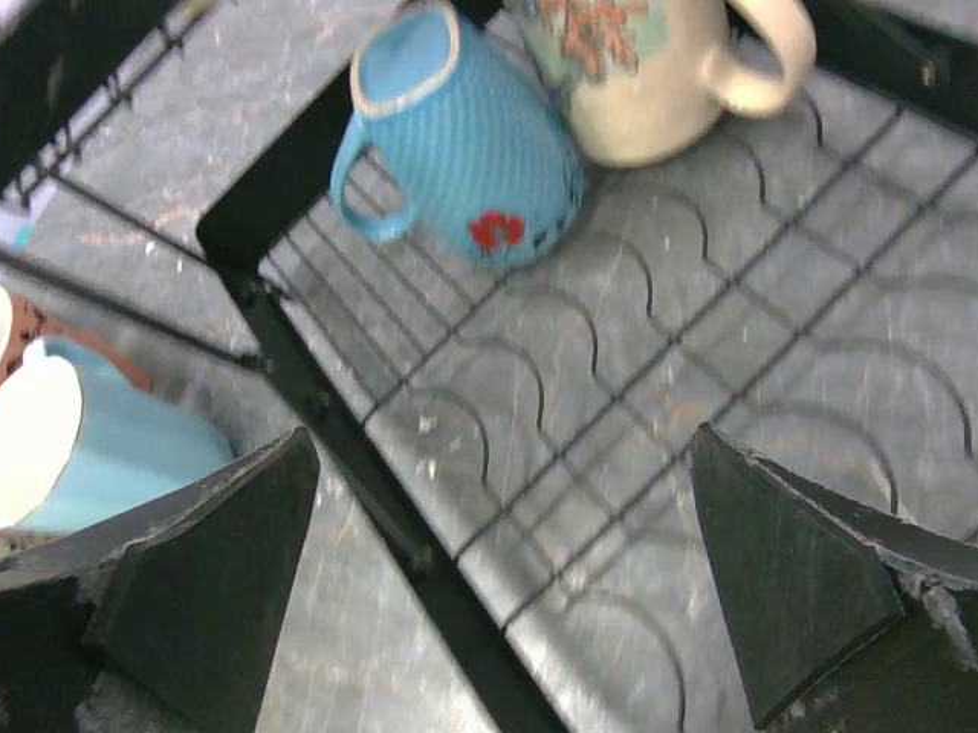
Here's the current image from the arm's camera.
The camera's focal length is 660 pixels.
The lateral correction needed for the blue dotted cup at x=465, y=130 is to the left.
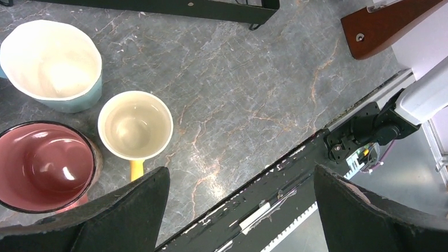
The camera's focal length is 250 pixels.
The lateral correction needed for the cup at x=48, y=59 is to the left.
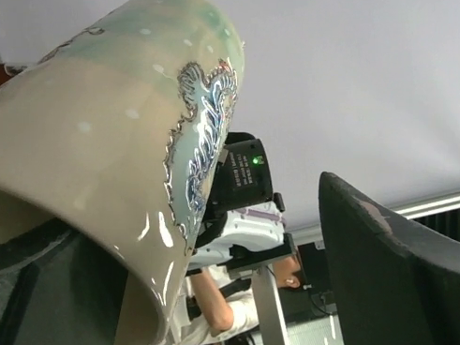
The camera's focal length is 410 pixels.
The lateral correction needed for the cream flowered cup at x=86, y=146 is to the left.
